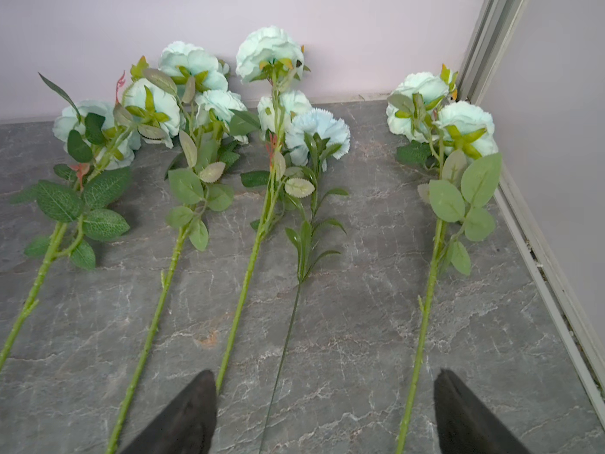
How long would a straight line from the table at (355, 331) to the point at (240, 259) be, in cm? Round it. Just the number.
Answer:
13
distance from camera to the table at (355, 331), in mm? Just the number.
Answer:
258
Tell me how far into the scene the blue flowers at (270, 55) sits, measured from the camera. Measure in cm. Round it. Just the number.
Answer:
32
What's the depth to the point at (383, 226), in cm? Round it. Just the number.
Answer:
31
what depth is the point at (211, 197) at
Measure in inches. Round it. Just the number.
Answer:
13
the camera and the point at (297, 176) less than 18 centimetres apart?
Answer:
No.
